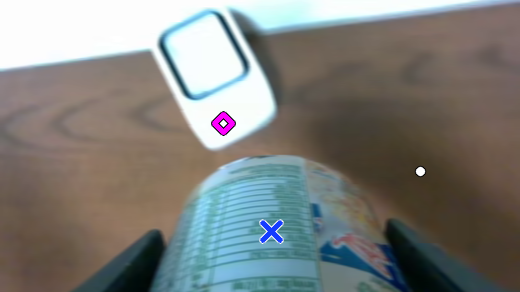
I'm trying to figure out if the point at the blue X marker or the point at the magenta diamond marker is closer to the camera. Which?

The point at the blue X marker

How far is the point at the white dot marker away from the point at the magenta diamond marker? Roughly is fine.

21 cm

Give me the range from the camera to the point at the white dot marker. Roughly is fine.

30 cm

